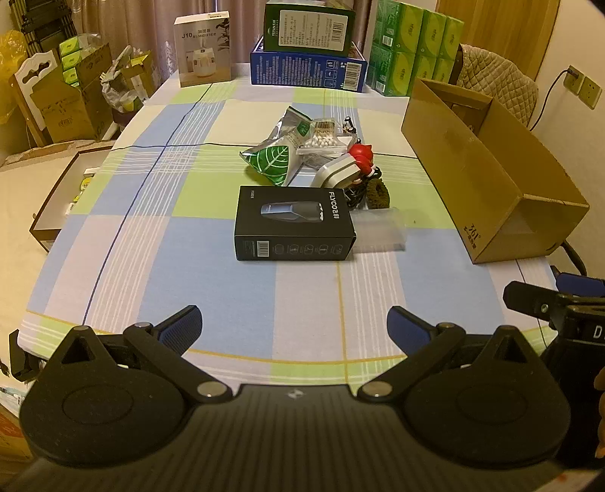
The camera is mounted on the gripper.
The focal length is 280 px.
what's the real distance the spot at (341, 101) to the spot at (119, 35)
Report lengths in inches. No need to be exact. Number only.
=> 58
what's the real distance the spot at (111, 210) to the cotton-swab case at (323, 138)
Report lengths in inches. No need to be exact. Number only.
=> 14
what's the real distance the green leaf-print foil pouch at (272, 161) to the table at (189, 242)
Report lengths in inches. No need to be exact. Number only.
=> 6
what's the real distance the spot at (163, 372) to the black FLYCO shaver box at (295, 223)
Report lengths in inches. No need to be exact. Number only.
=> 10
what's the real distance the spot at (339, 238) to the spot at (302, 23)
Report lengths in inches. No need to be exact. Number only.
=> 21
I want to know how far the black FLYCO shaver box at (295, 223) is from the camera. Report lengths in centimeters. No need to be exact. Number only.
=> 30
